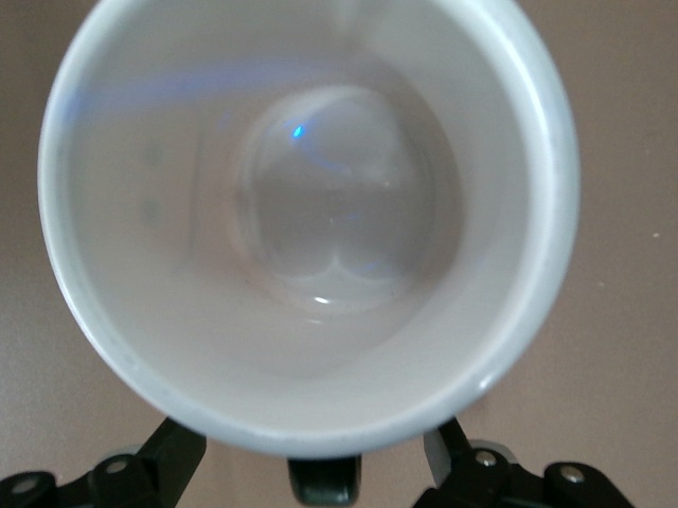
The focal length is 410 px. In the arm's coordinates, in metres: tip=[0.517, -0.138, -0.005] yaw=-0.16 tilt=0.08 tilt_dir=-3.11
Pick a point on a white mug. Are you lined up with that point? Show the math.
White mug: at (309, 201)
Where the gripper would land: (315, 402)
Offset right in the image ≈ 0.000 m
Offset up in the image ≈ 0.080 m
Image right, in the arm's axes = (cos(yaw), sin(yaw)) = (cos(-0.16), sin(-0.16)) = (0.987, -0.159)
Image up, in the arm's axes = (-sin(yaw), cos(yaw)) = (0.159, 0.987)
Move = offset right × image right + offset up × image up = 0.000 × (0.987, -0.159) + 0.080 × (0.159, 0.987) = (0.013, 0.079) m
Goal = tip + move = (0.517, -0.138) + (0.013, 0.079) = (0.530, -0.059) m
Length of the move = √(0.013² + 0.079²) = 0.080 m
Lined up (within 0.02 m)? 0.080 ≥ 0.02, so no
